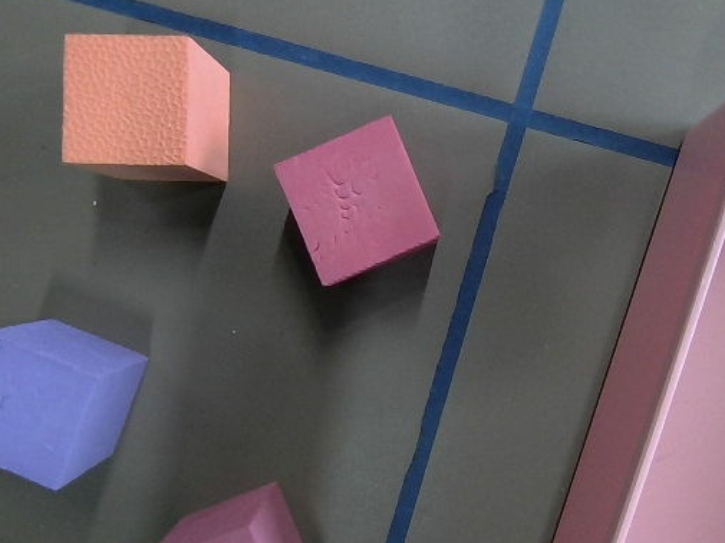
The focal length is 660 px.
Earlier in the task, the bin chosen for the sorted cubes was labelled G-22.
- Which of these is closer to the viewer: the surface at (5,374) or the surface at (151,397)?
- The surface at (5,374)
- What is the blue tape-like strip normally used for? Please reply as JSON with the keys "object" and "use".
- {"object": "blue tape", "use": "masking or marking out areas and lines on a surface"}
- Work out how far the red block at (358,200) is from the camera's viewpoint.
- 31.0 cm
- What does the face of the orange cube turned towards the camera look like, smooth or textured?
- It is textured, with a bumpy, pebbled pattern all over it.
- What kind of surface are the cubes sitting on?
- They are sitting on a flat, dark grey surface.
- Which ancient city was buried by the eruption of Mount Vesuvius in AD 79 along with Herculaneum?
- Pompeii was buried by the eruption along with Herculaneum.
- What is the direct line distance between the surface at (501,138) and the surface at (435,473)?
- 18.9 cm
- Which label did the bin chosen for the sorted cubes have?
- The bin chosen for the sorted cubes was labelled G-22.
- Tell me the distance between the red block at (358,200) and the orange block at (142,101).
- 11.0 cm
